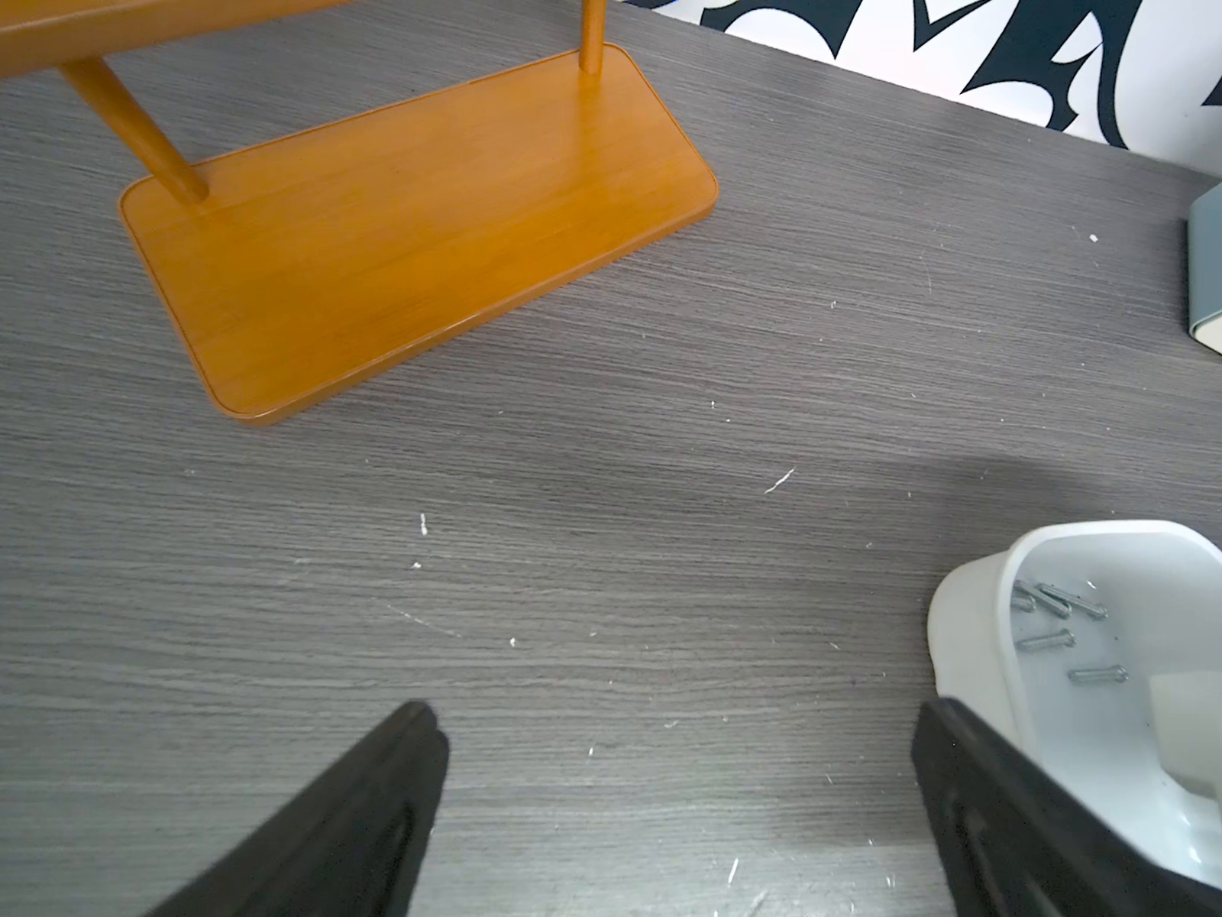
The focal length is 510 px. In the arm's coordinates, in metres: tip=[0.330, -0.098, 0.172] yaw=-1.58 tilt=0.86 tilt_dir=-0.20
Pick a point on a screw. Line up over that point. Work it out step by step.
Screw: at (1087, 676)
Where the gripper would land: (591, 687)
Offset right in the image ≈ 0.281 m
Offset up in the image ≈ 0.003 m
Image right, in the arm's axes = (cos(yaw), sin(yaw)) = (cos(-1.58), sin(-1.58)) = (-0.009, -1.000)
Image up, in the arm's axes = (-sin(yaw), cos(yaw)) = (1.000, -0.009)
Move = offset right × image right + offset up × image up = 0.281 × (-0.009, -1.000) + 0.003 × (1.000, -0.009) = (0.000, -0.281) m
Target = tip + move = (0.330, -0.098) + (0.000, -0.281) = (0.330, -0.379) m
Distance to move = √(0.000² + (-0.281)²) = 0.281 m
Lined up before the move (within 0.02 m)? 0.281 ≥ 0.02, so no
